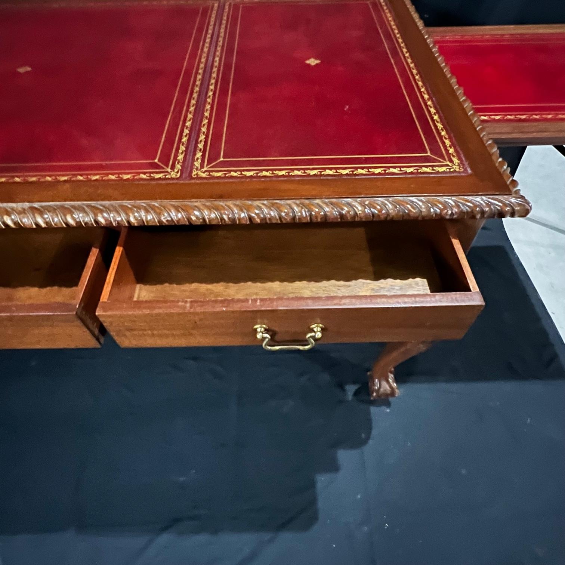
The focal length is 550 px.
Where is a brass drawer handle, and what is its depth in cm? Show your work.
Position in the image: (288, 347)
Edge pixels: (257, 338), (321, 337)
Size in the image = sqrt((321 - 257)^2 + (338 - 337)^2) = 64 px
True size ≈ 9.5 cm
Distance = focal length * true size / size in the image = 550 * 9.5 / 64 = 81.6 cm
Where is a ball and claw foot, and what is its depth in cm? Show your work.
Position in the image: (387, 367)
Edge pixels: (370, 399), (411, 341)
Size in the image = sqrt((411 - 370)^2 + (399 - 341)^2) = 71 px
True size ≈ 13.8 cm
Distance = focal length * true size / size in the image = 550 * 13.8 / 71 = 106.9 cm
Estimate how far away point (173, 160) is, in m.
0.837
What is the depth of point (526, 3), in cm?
129.2
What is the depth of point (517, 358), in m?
1.253
